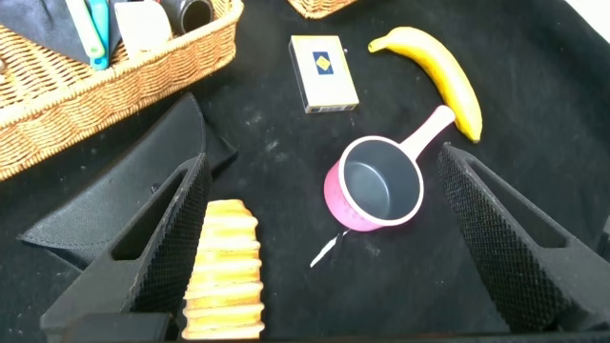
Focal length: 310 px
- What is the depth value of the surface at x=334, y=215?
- Approximately 32 centimetres.
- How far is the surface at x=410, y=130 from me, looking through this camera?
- Approximately 38 centimetres.
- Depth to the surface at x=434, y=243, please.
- Approximately 34 centimetres.
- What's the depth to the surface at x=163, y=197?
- Approximately 10 centimetres.
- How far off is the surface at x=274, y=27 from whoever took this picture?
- Approximately 38 centimetres.
